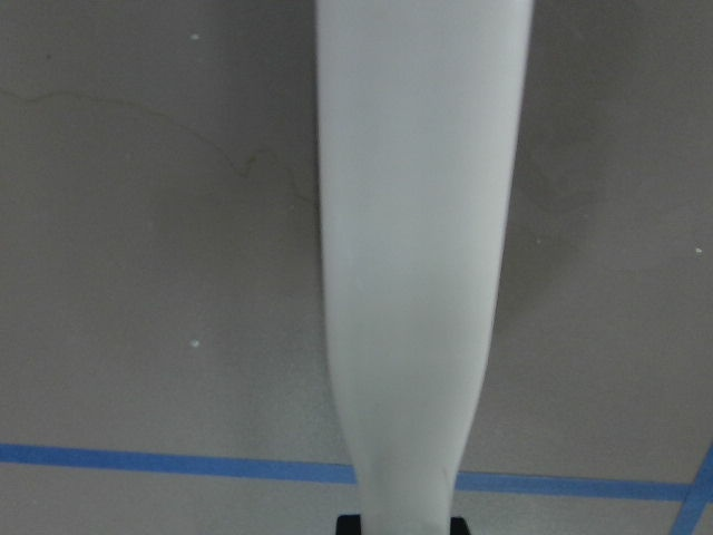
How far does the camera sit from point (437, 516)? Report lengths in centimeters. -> 14.7 cm
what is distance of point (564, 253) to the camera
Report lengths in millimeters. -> 175 mm
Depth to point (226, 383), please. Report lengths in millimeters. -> 199 mm
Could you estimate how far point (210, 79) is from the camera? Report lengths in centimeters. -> 15.2 cm
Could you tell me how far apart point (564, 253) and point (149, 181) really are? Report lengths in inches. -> 5.5 in
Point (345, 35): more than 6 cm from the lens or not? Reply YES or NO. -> YES
